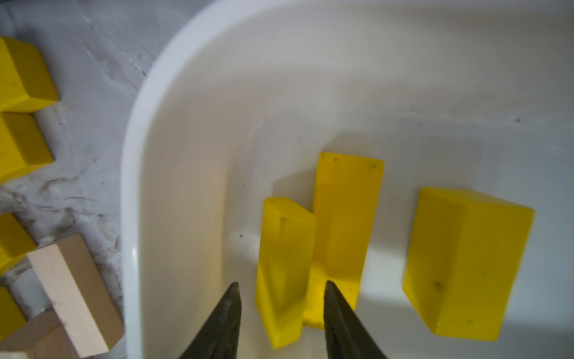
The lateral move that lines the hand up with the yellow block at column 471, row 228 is 74 millimetres to the right.
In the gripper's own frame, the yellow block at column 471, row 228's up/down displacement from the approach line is 36 millimetres up.
